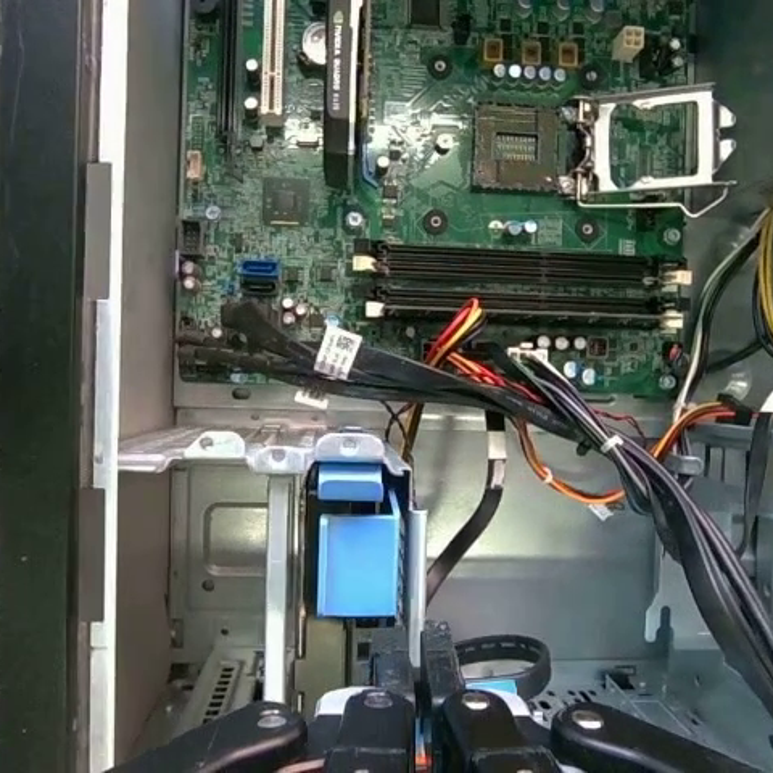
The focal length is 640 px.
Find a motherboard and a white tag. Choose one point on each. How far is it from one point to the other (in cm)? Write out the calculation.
Motherboard: pixel (387, 152), depth ≈ 30.3 cm
White tag: pixel (340, 345), depth ≈ 22.8 cm
Difference in the image plane ≈ 9.9 cm
Depth difference = 30.3 − 22.8 = 7.5 cm
Distance = √(difference in the image plane² + depth difference²) = √(9.9² + 7.5²) = 12.4 cm
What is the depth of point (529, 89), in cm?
30.6
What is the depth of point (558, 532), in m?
0.331
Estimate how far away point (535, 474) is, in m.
0.329
